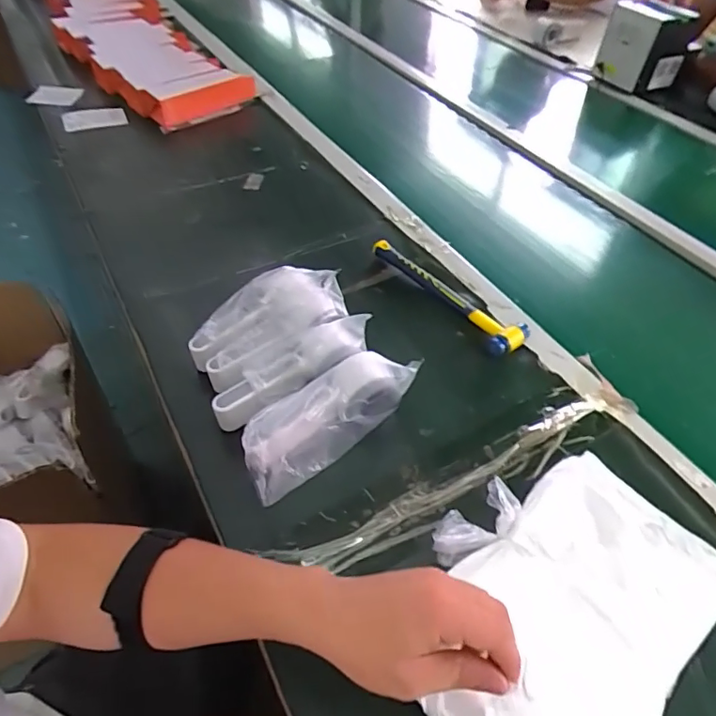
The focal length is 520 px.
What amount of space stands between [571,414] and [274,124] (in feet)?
2.59

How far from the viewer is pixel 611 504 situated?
1.395 feet

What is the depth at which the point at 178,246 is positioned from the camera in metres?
0.79

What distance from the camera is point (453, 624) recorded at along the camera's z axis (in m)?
0.30

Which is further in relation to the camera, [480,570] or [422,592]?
[480,570]

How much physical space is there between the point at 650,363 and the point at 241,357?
35.03 inches

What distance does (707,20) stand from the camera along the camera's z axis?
140.7cm

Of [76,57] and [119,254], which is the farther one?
[76,57]

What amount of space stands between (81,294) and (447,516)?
170.0 cm

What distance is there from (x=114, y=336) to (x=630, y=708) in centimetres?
169.4

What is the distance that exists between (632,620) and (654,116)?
1069mm

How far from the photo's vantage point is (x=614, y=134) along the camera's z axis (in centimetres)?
121.8

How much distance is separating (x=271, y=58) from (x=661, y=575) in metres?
1.40

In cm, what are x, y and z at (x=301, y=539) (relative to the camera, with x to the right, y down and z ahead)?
(-5.1, 16.3, 46.7)

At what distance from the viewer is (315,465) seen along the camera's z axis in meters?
0.51

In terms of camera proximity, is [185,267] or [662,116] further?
[662,116]

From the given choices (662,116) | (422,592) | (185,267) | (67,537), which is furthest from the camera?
(662,116)

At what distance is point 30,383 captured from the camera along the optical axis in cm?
83.6

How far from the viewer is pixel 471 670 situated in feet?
1.02

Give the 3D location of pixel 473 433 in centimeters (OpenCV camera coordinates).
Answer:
(12.1, 7.9, 54.6)

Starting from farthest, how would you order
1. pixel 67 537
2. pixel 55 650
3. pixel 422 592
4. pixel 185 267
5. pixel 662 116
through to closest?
pixel 662 116 → pixel 185 267 → pixel 55 650 → pixel 67 537 → pixel 422 592

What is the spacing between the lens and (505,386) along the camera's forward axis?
0.59 meters

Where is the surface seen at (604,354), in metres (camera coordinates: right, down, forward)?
(0.527, -0.007, 1.114)
